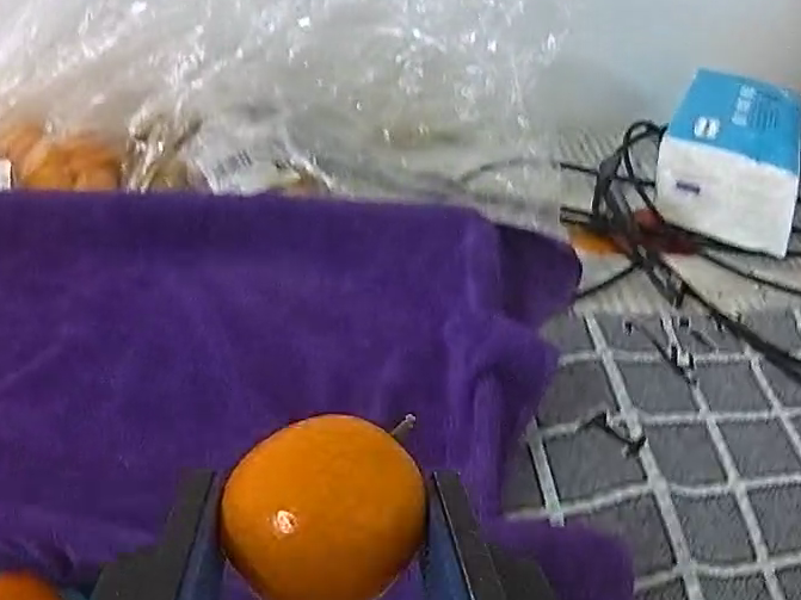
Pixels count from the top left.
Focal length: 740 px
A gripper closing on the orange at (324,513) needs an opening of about 3.0 centimeters.
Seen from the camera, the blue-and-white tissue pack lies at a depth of 36.4 centimeters.
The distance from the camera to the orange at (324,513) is 9.9 centimeters.
